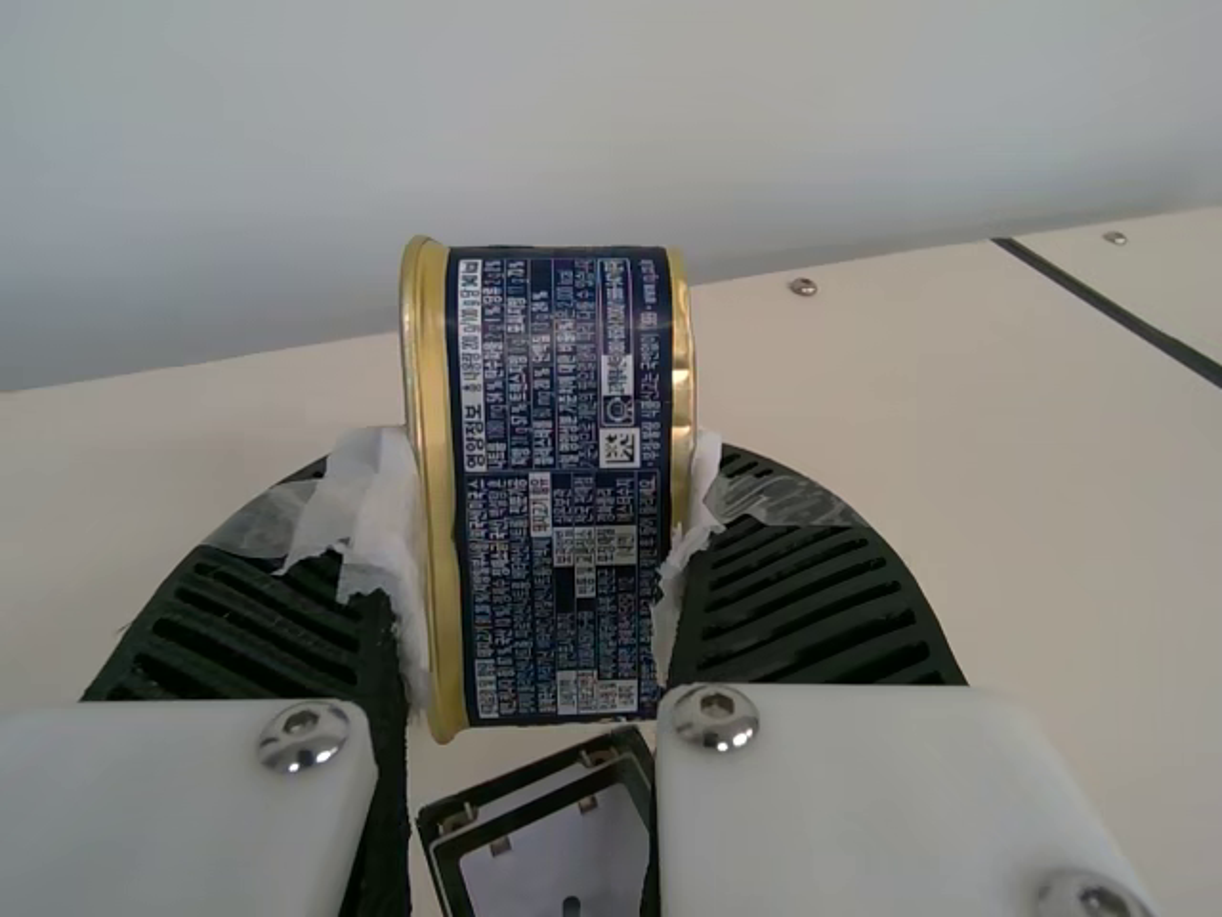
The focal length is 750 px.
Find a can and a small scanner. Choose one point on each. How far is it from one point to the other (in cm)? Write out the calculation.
Can: at (558, 490), depth ≈ 11.9 cm
Small scanner: at (566, 843), depth ≈ 18.9 cm
Difference across the image ≈ 9.5 cm
Depth difference = 18.9 - 11.9 = 7.0 cm
Total distance = √(difference across the image² + depth difference²) = √(9.5² + 7.0²) = 11.8 cm
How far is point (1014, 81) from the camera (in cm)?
44.7
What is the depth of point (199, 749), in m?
0.07
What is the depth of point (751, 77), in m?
0.38
